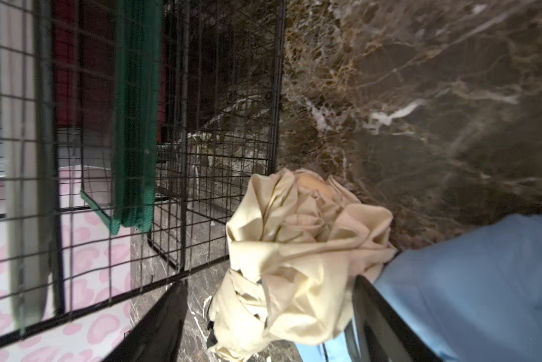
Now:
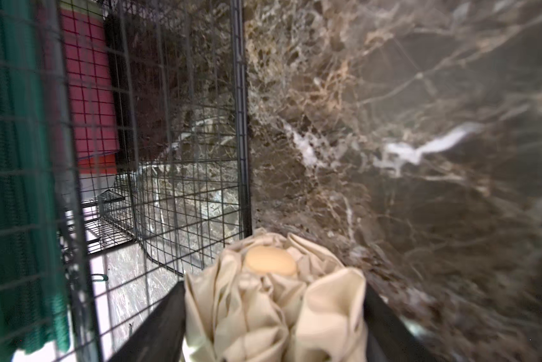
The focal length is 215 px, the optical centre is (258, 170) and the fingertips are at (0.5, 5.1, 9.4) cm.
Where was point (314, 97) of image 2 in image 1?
[329, 82]
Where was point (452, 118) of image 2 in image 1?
[410, 96]
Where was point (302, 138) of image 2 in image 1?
[318, 110]
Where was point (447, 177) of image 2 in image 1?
[405, 132]
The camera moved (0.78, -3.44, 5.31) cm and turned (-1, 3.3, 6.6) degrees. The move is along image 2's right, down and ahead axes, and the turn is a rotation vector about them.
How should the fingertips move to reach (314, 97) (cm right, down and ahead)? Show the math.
Match in image 1: (329, 82)
Lens distortion: small, but non-square pixels can throw off triangulation
Depth ≈ 10.7 cm
Right of the camera ≈ 2.8 cm
Down from the camera ≈ -3.4 cm
Offset = (right, down, depth) - fingertips = (2.8, -3.4, 10.7) - (0.5, 5.1, 9.4) = (2.3, -8.5, 1.3) cm
Between the fingers? no
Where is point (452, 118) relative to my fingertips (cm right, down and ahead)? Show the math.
Match in image 1: (410, 96)
Lens distortion: small
Corrected for the turn = (410, 96) rotated by (1, -3.3, -6.6) degrees = (384, 79)
Parallax in x = 384 - 452 = -68 px
Pixels from centre = 384 - 258 = 126 px
Depth = (focal length · move right - pixels from centre · move ahead) / parallax = (215 · 0.78 - 126 · 5.31) / (-68) = (167.7 - 669.06) / (-68) = -501.36 / (-68) = 7.4 cm
Right of the camera = (x - centre x) · depth / focal length = (452 - 258) · 7.4 / 215 = 6.7 cm
Down from the camera = (y - centre y) · depth / focal length = (118 - 170) · 7.4 / 215 = -1.8 cm
Offset = (right, down, depth) - fingertips = (6.7, -1.8, 7.4) - (0.5, 5.1, 9.4) = (6.2, -6.9, -2.0) cm
Between the fingers? no
